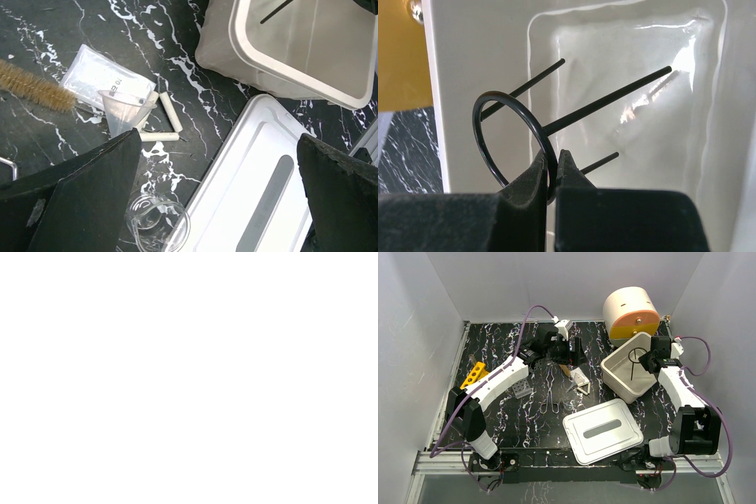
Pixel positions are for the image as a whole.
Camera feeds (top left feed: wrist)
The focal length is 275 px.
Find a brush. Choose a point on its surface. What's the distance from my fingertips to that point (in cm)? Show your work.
Where the fingertips would meet: at (216, 135), depth ≈ 14.9 cm
Brush: at (20, 80), depth ≈ 26.3 cm
Forward = object depth - fingertip depth = 26.3 - 14.9 = 11.4 cm
Right of the fingertips ≈ -19.2 cm
Down from the fingertips ≈ -3.9 cm
Total distance = sqrt(forward^2 + right^2 + down^2) = sqrt(11.4^2 + (-19.2)^2 + (-3.9)^2) = 22.7 cm
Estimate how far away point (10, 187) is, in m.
0.073
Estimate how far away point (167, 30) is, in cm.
36.6
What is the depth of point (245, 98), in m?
0.423
